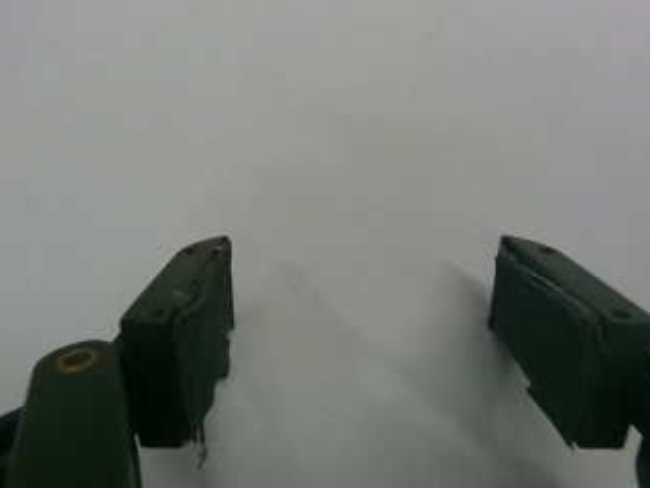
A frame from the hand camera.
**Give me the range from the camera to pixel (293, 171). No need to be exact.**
Around 5 in.

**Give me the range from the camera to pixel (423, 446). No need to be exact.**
Around 4 in.

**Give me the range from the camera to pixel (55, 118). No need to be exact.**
Around 6 in.

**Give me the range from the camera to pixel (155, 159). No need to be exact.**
Around 5 in.

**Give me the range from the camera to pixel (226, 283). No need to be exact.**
Around 4 in.

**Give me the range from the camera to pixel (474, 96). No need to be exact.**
Around 6 in.

